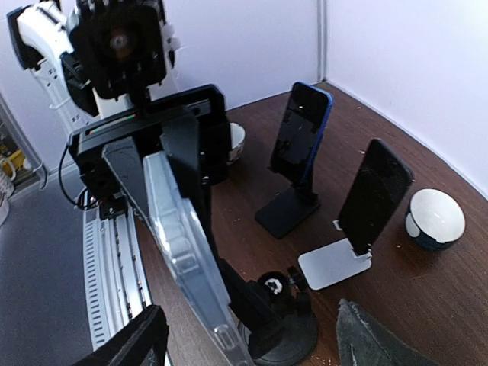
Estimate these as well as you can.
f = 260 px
(1) Using the camera's axis convention (x right, y down, z forward), give the vector in cm that goes from the gripper's fingertips to the phone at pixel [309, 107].
Solution: (8.4, -15.8, 25.3)
